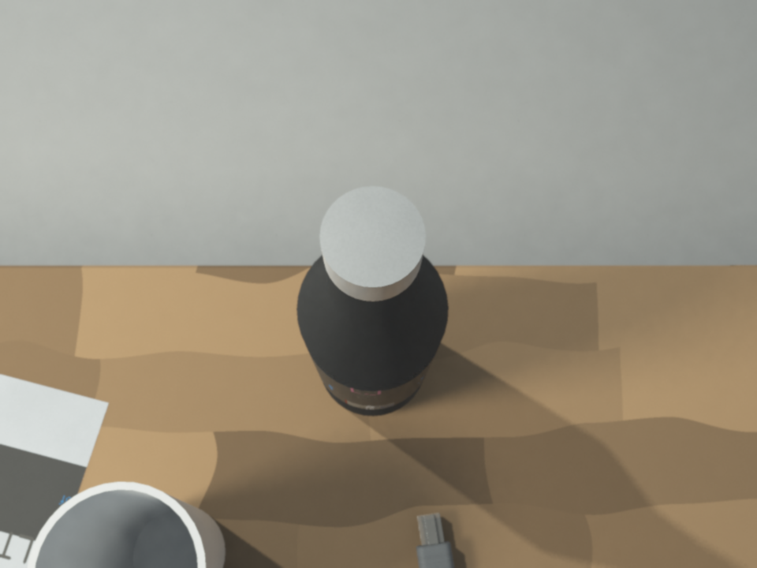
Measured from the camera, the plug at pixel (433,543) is 41.6 centimeters away.
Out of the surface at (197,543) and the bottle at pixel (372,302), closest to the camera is the bottle at pixel (372,302).
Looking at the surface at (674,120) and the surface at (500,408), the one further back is the surface at (674,120).
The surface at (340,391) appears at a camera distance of 36.5 centimeters.
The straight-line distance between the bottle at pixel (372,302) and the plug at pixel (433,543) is 21.6 centimeters.
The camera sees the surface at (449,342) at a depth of 45.5 centimeters.
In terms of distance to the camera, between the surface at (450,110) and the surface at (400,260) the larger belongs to the surface at (450,110).
